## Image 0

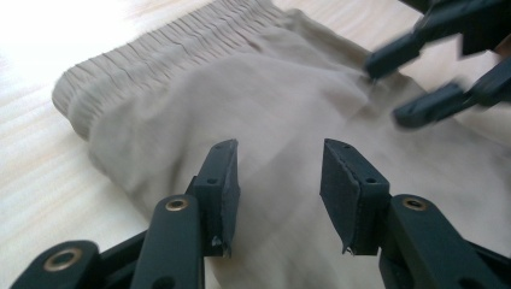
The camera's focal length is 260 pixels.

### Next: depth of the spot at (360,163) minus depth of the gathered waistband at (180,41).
About -13.4 cm.

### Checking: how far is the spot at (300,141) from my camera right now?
About 18.8 cm.

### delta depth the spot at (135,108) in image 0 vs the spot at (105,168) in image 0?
About 2.5 cm.

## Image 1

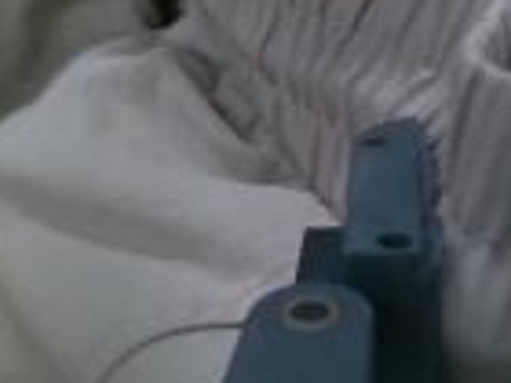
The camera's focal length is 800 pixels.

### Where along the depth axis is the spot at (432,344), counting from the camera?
About 7.8 cm.

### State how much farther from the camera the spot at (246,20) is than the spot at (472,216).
About 10.2 cm.

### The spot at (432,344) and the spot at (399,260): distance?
About 1.1 cm.

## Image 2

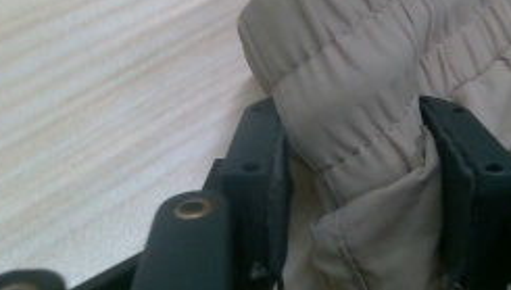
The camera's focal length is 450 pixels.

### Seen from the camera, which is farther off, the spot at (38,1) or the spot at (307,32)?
The spot at (38,1).

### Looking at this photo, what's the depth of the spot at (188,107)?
About 12.5 cm.

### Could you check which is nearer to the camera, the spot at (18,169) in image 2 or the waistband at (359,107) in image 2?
The waistband at (359,107) in image 2.

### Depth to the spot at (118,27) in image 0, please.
About 22.5 cm.

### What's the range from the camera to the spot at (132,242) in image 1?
About 17.6 cm.

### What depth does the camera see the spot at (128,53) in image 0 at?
About 20.0 cm.

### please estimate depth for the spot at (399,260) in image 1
About 7.4 cm.

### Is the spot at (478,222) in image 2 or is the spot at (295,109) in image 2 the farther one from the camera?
The spot at (295,109) in image 2.

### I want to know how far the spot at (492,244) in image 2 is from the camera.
About 7.3 cm.

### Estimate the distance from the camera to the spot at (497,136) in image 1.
About 7.5 cm.

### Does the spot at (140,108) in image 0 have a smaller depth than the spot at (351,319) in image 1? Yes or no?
No.

